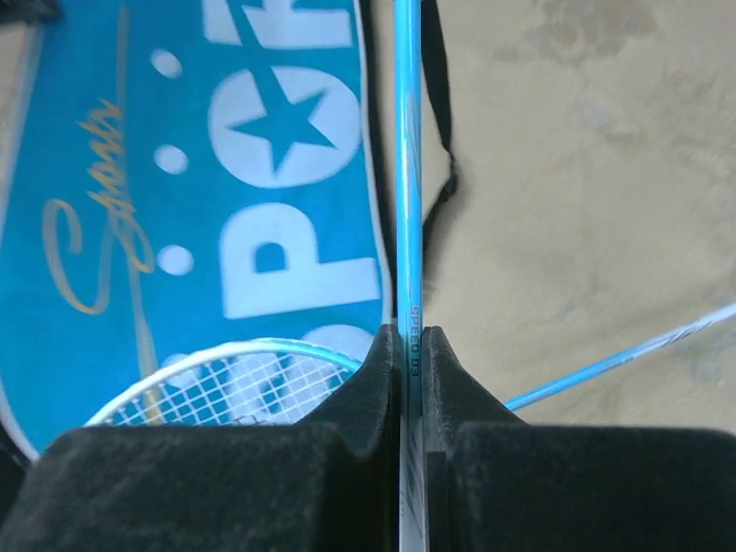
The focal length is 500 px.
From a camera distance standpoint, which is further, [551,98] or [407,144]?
[551,98]

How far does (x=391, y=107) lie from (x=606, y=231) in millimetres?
174

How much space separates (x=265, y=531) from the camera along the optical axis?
0.100ft

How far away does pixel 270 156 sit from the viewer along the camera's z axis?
14.06 inches

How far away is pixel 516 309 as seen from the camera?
32.0 cm

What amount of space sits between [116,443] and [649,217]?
342mm

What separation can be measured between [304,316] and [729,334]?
0.880ft

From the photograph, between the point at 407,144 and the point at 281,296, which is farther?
the point at 281,296

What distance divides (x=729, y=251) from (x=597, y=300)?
87 millimetres

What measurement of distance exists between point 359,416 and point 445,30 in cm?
36.2

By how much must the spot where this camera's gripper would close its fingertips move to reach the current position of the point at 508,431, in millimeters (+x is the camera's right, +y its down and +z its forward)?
(-4, -7, -116)

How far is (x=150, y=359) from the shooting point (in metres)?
0.36

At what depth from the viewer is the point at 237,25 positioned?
362 mm

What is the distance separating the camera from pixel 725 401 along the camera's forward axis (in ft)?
0.91

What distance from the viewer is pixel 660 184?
0.31m

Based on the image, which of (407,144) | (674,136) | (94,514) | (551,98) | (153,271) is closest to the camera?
(94,514)

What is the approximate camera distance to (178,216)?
1.202ft

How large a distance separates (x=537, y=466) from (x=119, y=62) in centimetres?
43.3

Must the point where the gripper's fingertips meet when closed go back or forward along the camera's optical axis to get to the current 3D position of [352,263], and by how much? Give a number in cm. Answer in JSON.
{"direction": "forward", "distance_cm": 19.0}

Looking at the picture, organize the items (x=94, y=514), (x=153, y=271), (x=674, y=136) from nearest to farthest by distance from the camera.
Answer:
1. (x=94, y=514)
2. (x=674, y=136)
3. (x=153, y=271)

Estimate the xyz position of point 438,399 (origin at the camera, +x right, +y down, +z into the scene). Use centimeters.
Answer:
(1.3, 2.2, 8.8)

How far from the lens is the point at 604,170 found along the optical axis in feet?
1.05

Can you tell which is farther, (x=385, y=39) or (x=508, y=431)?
(x=385, y=39)

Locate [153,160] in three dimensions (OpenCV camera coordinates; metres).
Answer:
(-0.152, -0.083, 0.374)

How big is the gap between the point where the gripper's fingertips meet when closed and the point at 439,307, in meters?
0.19

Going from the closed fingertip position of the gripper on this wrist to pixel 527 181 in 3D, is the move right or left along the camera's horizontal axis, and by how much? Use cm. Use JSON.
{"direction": "right", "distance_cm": 9.5}

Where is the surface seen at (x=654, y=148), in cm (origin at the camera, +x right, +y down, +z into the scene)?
(19.1, -8.5, 31.4)
